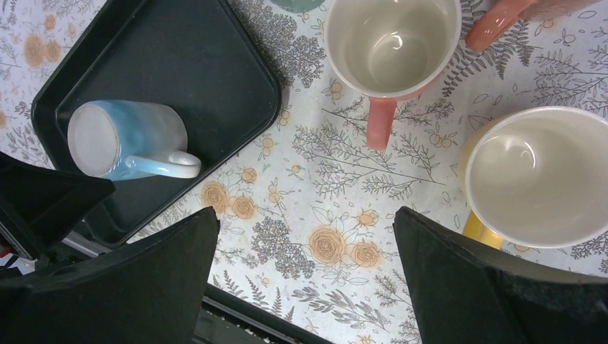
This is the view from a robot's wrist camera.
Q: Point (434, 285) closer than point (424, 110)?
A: yes
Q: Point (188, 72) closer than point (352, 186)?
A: no
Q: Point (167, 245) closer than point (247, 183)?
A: yes
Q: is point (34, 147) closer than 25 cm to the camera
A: no
